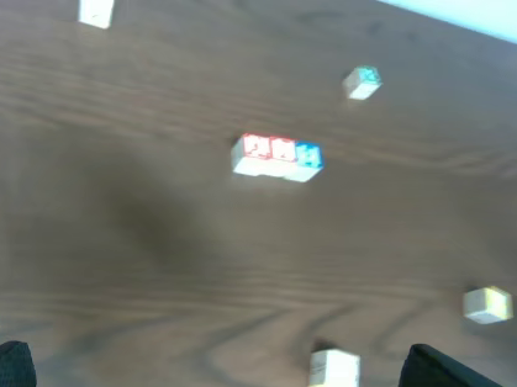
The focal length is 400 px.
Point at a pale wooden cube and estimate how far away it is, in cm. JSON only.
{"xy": [363, 81], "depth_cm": 53.0}
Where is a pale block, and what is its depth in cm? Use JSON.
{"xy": [94, 17], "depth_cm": 43.2}
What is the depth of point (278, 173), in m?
0.439
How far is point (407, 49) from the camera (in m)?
0.653
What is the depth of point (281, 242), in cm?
41.3
